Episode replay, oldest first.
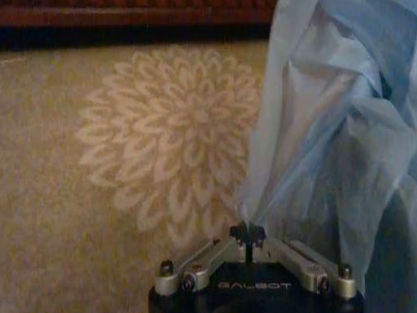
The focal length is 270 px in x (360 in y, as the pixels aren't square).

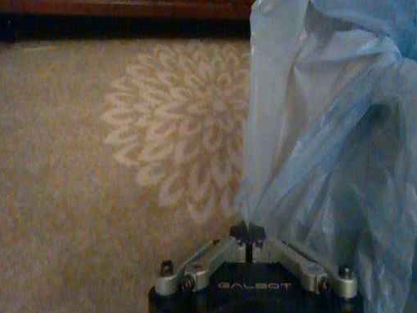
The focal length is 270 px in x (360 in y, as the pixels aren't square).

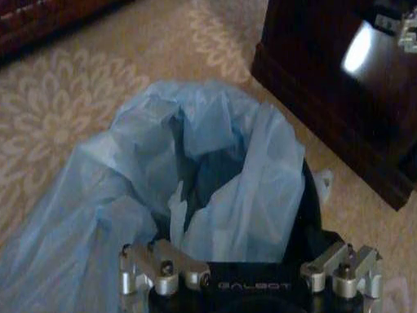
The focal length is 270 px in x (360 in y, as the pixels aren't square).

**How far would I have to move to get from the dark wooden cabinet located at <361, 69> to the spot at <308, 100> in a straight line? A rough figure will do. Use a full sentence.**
The real-world distance between the dark wooden cabinet located at <361, 69> and the spot at <308, 100> is approximately 13cm.

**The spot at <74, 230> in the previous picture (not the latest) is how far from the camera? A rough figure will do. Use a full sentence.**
The spot at <74, 230> in the previous picture (not the latest) sits 37cm from the camera.

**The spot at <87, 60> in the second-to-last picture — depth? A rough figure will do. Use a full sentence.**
The spot at <87, 60> in the second-to-last picture lies at roughly 60cm from the camera.

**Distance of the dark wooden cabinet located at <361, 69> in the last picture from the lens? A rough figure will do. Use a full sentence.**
In camera coordinates, the dark wooden cabinet located at <361, 69> in the last picture has a depth of 53cm.

